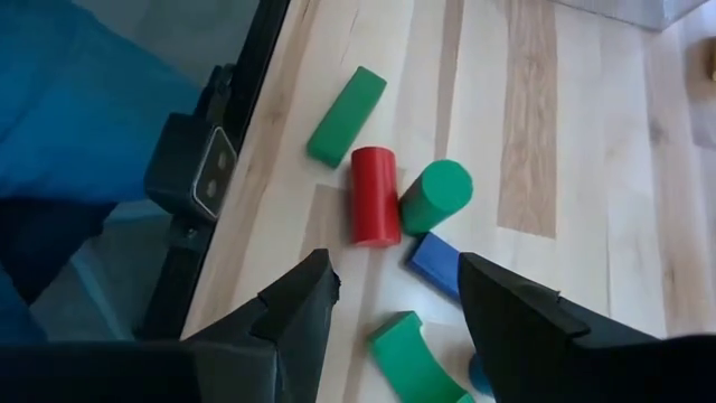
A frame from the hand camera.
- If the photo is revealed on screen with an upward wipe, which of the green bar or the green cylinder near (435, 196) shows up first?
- the green cylinder
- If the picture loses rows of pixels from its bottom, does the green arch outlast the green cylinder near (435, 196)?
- no
